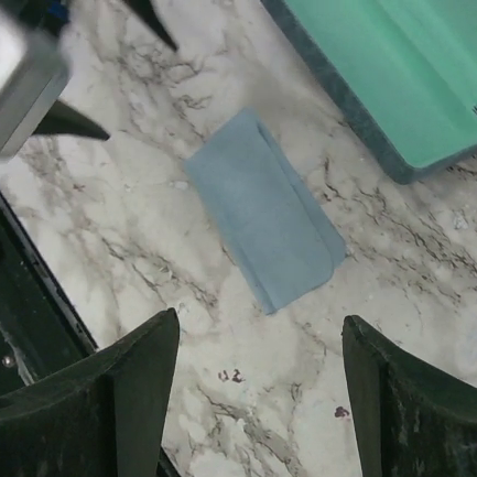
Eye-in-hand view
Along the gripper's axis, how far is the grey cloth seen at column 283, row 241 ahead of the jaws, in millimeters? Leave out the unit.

125

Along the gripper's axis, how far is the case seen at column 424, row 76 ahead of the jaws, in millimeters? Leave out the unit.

175

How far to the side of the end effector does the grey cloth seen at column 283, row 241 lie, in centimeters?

1.2 right

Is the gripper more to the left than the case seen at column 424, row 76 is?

yep

